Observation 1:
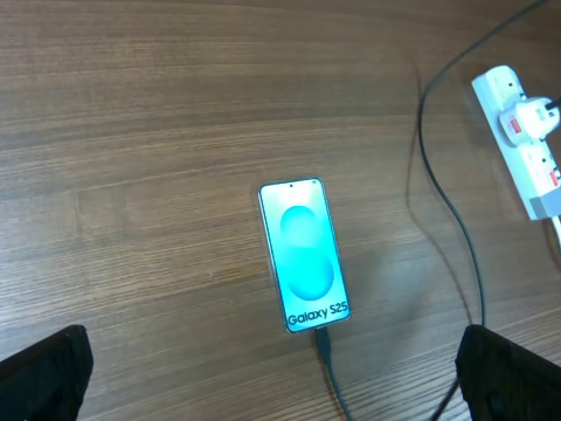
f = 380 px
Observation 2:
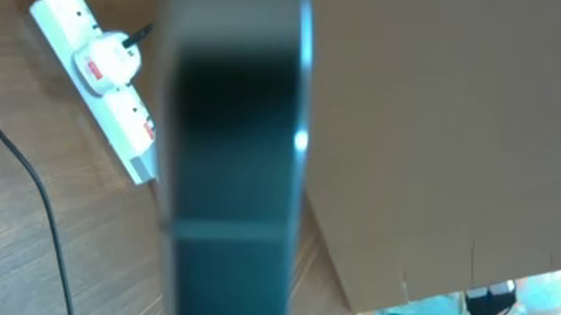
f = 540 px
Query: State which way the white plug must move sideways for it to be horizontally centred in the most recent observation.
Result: right
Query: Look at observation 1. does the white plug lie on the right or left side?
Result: right
